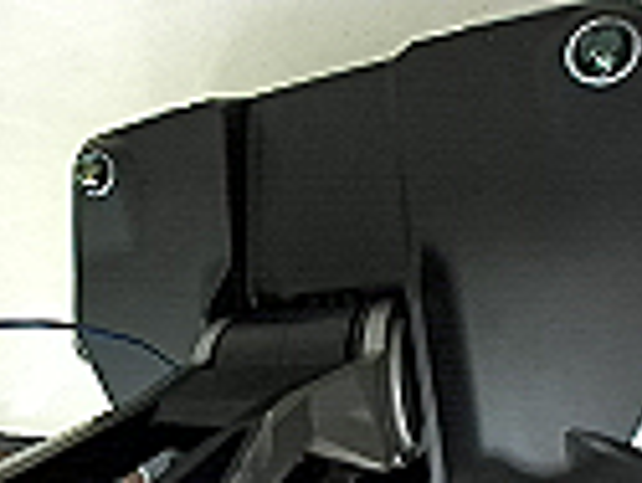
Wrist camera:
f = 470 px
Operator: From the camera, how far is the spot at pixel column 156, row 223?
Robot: 0.547 metres or so.
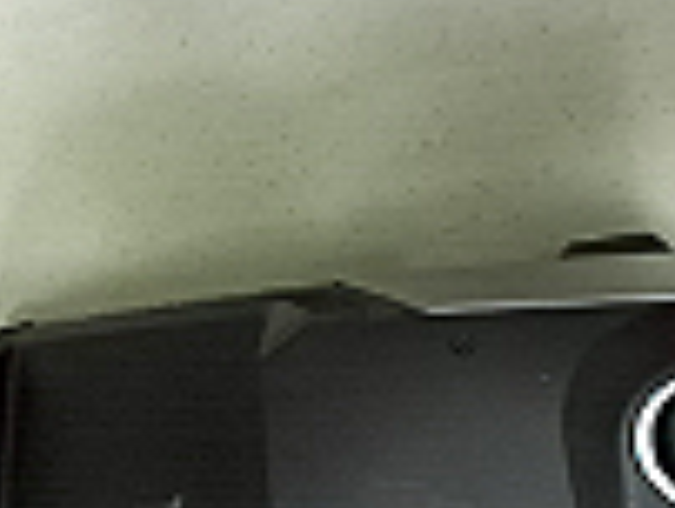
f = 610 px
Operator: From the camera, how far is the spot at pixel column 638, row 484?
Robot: 0.237 metres or so.
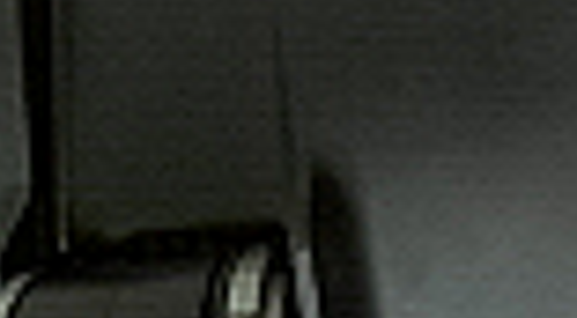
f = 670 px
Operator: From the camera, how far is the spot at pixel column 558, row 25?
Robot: 0.393 metres or so.
